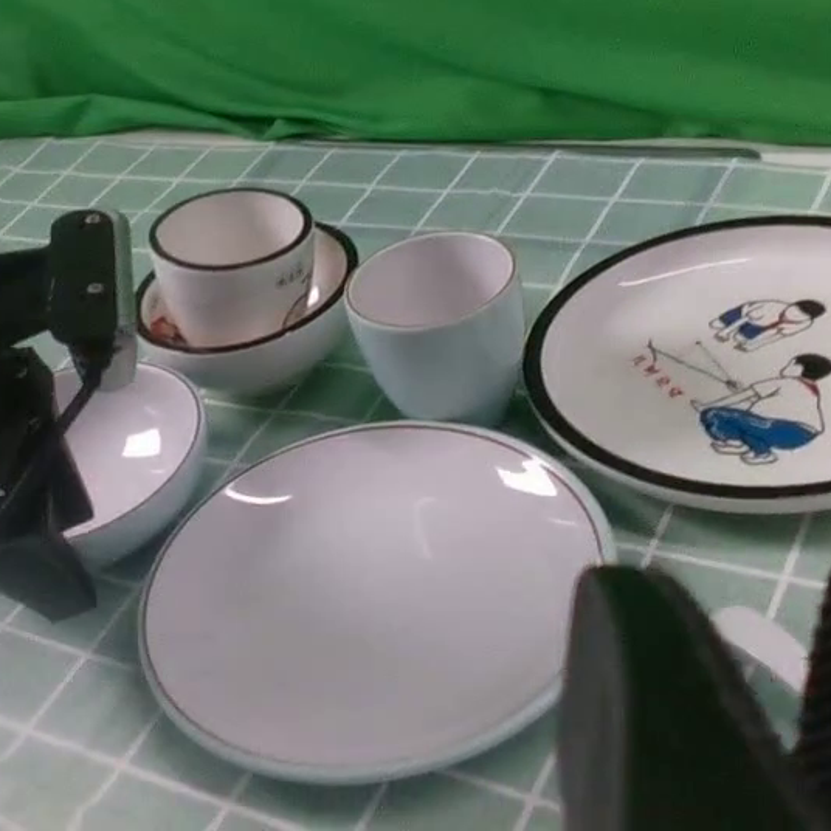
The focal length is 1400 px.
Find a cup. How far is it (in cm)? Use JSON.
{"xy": [430, 298], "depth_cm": 62.0}
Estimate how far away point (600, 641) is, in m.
0.097
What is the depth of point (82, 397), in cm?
52.0
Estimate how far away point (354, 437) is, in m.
0.601
